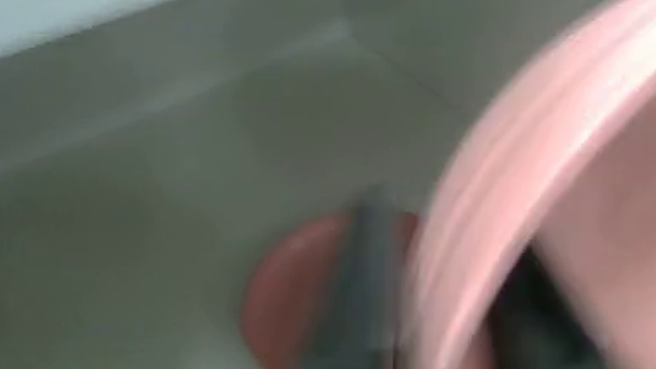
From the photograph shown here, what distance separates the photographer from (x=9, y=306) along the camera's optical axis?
18.15 inches

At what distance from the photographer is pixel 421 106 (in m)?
0.60

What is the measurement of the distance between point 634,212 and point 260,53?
24.65 inches

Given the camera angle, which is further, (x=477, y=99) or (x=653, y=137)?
(x=477, y=99)

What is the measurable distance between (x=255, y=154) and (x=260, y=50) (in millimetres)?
205

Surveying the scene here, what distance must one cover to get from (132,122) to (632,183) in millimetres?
588

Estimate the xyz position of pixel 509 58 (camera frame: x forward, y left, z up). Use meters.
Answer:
(0.473, -0.157, 0.107)

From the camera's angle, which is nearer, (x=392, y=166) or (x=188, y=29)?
(x=392, y=166)

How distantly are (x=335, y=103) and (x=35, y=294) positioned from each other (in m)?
0.34

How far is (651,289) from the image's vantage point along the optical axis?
14.5cm

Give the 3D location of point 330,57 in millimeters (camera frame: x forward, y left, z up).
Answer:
(695, -7, 153)

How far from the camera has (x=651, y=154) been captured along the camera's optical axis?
13.2 cm

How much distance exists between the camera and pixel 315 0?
29.68 inches

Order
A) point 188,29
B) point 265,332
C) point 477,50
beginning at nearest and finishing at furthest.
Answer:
point 265,332 → point 477,50 → point 188,29

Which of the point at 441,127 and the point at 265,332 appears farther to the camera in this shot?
the point at 441,127

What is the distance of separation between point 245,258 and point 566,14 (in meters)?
0.31

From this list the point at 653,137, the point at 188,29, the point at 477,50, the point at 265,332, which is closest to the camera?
the point at 653,137

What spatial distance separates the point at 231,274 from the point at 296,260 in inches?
2.50

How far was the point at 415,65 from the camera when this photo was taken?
0.63 m

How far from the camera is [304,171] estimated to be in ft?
1.78

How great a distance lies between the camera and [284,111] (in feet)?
2.04

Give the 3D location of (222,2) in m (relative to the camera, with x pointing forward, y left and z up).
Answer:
(0.708, 0.122, 0.217)

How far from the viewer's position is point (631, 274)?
0.473 feet
